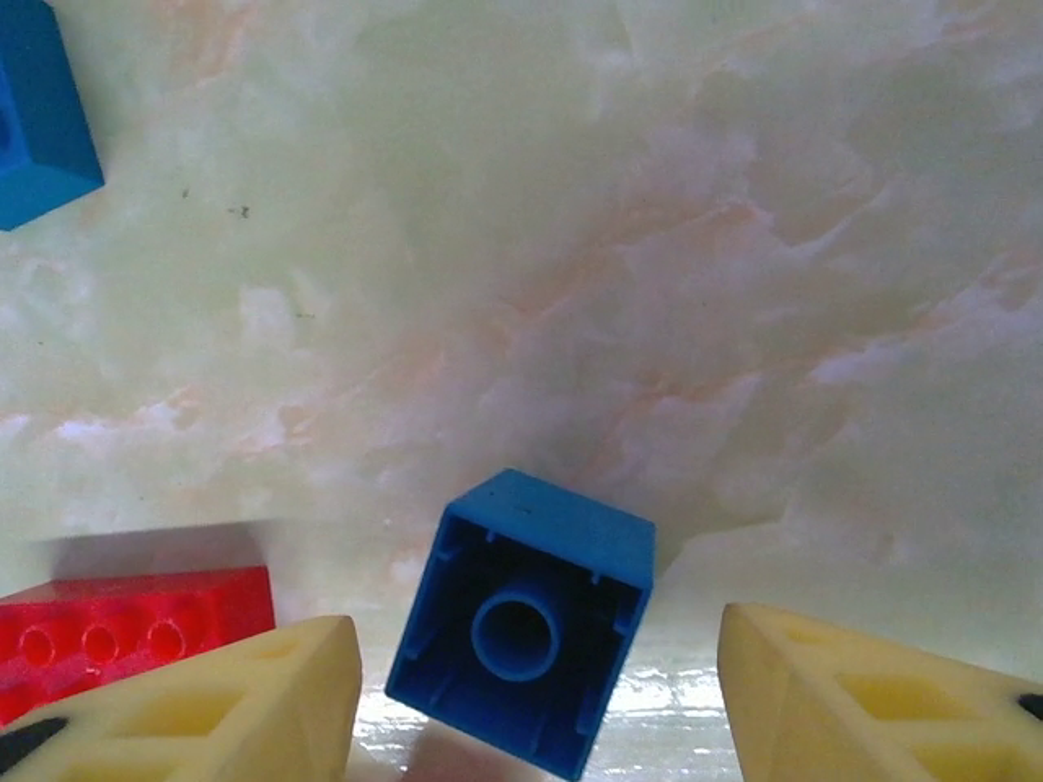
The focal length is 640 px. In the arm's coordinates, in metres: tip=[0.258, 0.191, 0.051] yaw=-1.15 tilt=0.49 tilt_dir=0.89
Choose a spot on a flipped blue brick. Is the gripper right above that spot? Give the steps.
Flipped blue brick: at (522, 628)
Spot straight below the gripper: (538, 640)
Error right in the image ≈ -0.005 m
Error up in the image ≈ -0.001 m
Image right, in the arm's axes = (cos(yaw), sin(yaw)) = (cos(-1.15), sin(-1.15)) = (0.408, -0.913)
Image up, in the arm's axes = (-sin(yaw), cos(yaw)) = (0.913, 0.408)
Move = error right × image right + error up × image up = -0.005 × (0.408, -0.913) + (-0.001) × (0.913, 0.408) = (-0.003, 0.004) m
Goal = tip + move = (0.258, 0.191) + (-0.003, 0.004) = (0.255, 0.195) m
Length of the move = √((-0.003)² + 0.004²) = 0.005 m
Lined up (within 0.02 m)? 0.005 < 0.02, so yes
